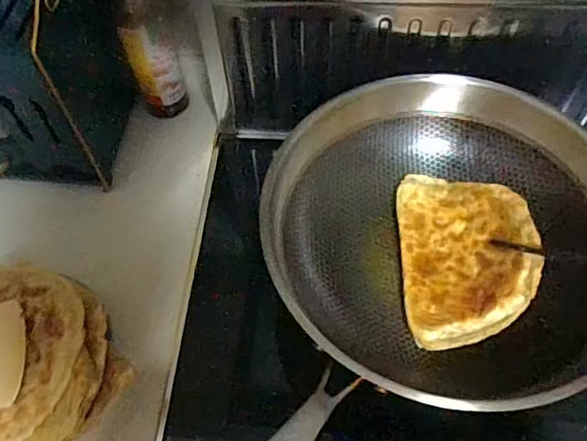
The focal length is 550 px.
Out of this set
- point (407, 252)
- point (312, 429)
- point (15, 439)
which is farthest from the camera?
point (407, 252)

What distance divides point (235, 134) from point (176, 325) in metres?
0.276

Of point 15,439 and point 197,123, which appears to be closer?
point 15,439

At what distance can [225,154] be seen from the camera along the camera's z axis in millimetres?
721

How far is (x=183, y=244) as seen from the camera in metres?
0.642

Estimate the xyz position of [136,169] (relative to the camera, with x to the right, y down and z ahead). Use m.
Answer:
(-0.204, -0.066, 0.698)

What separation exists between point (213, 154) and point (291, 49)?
17.9cm

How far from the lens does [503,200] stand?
555mm

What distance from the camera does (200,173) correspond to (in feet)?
2.265

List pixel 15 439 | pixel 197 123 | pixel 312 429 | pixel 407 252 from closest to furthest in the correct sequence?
1. pixel 312 429
2. pixel 15 439
3. pixel 407 252
4. pixel 197 123

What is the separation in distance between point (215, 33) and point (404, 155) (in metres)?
0.244

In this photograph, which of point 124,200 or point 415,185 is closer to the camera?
point 415,185

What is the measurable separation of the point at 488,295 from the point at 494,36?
26.3cm

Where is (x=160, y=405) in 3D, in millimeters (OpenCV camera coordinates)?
(-136, 188, 550)

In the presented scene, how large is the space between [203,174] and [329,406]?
0.379 m

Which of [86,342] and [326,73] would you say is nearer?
[86,342]

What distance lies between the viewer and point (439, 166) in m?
0.602

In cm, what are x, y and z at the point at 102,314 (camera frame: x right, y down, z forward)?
(-18.9, 9.2, 53.0)

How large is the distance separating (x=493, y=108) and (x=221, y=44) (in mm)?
295

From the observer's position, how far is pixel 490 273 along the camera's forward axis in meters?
0.516

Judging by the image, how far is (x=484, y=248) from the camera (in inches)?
21.25

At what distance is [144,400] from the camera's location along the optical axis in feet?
1.807

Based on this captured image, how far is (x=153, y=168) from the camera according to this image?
700mm
